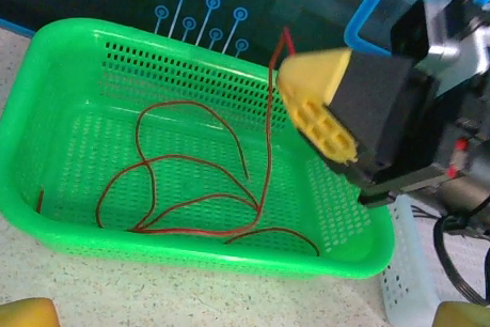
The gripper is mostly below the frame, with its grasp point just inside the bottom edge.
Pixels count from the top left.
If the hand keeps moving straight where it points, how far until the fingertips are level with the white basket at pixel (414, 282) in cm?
I'd say 24.8 centimetres.

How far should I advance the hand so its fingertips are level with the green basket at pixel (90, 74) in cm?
The green basket at pixel (90, 74) is 39.0 centimetres ahead.

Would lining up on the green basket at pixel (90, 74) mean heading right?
no

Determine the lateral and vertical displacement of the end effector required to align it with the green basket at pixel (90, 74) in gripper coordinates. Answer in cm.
In the gripper's frame, pointing the fingers straight at the green basket at pixel (90, 74) calls for a shift of 17.3 centimetres left and 4.2 centimetres down.

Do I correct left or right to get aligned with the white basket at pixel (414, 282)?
Right, that's it.

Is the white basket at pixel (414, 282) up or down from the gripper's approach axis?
For pointing at the white basket at pixel (414, 282), the required vertical shift in gripper coordinates is down.

